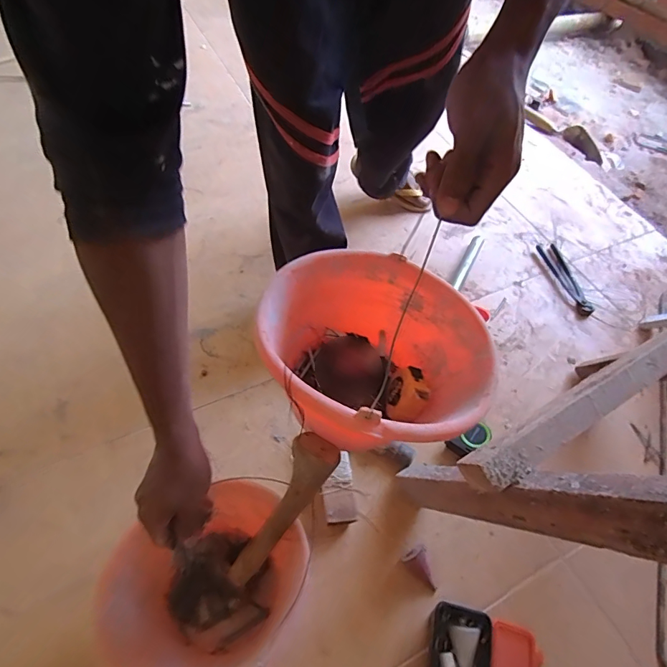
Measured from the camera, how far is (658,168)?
1.394 metres

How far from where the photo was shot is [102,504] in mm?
684

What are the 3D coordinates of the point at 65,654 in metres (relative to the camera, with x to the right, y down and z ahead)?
(-0.358, 0.429, 0.572)

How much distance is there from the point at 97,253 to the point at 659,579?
0.917 metres

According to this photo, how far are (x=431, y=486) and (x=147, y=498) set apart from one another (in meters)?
0.404

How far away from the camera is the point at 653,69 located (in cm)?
172.1

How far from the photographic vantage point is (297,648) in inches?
23.94

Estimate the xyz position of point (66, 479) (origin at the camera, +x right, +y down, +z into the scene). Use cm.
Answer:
(-43.3, 23.6, 69.3)

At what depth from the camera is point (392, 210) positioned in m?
1.181

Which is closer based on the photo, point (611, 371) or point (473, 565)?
point (611, 371)

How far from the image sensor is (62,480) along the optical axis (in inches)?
27.24

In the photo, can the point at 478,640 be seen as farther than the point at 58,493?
No

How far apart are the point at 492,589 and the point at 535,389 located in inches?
15.24

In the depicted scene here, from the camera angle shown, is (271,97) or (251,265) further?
(251,265)

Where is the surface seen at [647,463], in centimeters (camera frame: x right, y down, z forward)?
(58.3, 24.2, 79.6)

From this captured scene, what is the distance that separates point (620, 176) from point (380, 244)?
86.5cm

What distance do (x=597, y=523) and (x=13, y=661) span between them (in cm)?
72.8

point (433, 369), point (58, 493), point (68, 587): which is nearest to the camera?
point (433, 369)

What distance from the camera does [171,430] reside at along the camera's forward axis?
367 millimetres

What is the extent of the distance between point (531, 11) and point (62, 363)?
0.892 metres

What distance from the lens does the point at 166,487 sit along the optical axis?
38.8cm

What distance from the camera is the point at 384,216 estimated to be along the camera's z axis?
45.17 inches

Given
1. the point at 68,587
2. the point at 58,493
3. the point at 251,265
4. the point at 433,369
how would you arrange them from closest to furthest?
the point at 433,369 → the point at 68,587 → the point at 58,493 → the point at 251,265
